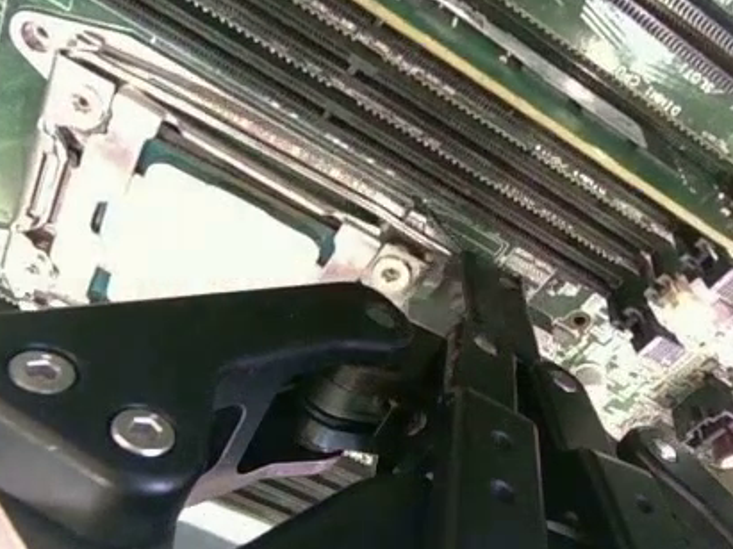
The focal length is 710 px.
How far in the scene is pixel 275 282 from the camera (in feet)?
0.530

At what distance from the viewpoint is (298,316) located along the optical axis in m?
0.103

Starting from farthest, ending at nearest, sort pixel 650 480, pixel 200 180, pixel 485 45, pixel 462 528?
pixel 200 180 → pixel 485 45 → pixel 650 480 → pixel 462 528

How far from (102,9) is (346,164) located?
0.176 ft

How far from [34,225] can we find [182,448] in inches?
4.39

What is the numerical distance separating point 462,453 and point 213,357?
1.28 inches

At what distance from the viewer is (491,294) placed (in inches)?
5.76

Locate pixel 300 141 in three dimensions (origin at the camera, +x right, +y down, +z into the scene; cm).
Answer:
(-1.3, -2.7, 14.8)

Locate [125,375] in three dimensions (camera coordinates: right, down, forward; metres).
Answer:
(-0.026, 0.011, 0.078)

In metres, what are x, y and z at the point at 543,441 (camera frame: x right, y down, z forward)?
(0.027, 0.026, 0.105)

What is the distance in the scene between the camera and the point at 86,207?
0.159 metres

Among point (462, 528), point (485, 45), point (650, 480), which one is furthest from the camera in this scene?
point (485, 45)

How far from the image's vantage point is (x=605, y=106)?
12.9cm

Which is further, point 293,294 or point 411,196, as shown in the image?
point 411,196

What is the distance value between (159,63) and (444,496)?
10.5 cm

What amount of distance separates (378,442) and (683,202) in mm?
67

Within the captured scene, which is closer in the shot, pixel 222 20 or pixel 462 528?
pixel 462 528

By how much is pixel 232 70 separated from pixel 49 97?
0.037 metres

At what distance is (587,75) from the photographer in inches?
5.13

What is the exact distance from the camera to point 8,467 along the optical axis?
0.226ft

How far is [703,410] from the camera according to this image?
16.9cm

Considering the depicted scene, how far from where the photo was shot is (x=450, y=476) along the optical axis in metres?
0.079

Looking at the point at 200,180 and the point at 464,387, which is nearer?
the point at 464,387
